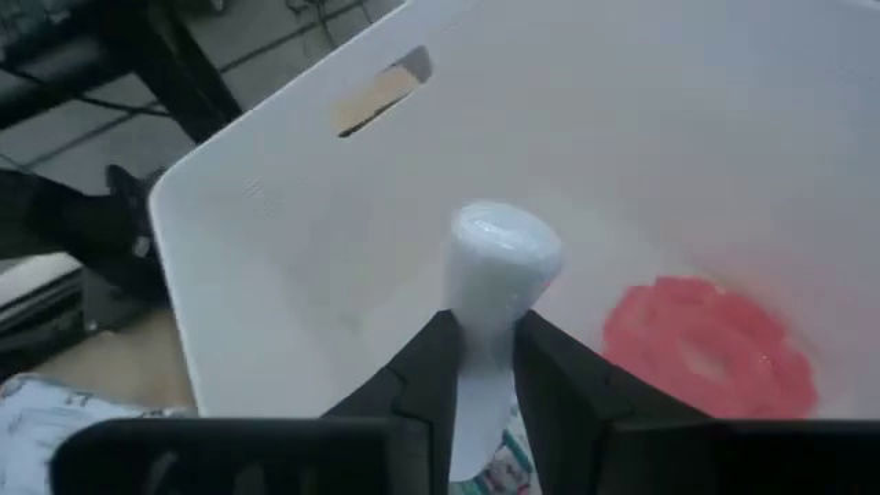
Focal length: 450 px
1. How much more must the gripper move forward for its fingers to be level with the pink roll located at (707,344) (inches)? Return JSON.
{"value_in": 6.0}
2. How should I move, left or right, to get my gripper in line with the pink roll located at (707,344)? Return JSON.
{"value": "right"}
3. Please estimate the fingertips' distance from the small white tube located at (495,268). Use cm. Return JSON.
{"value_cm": 1.5}
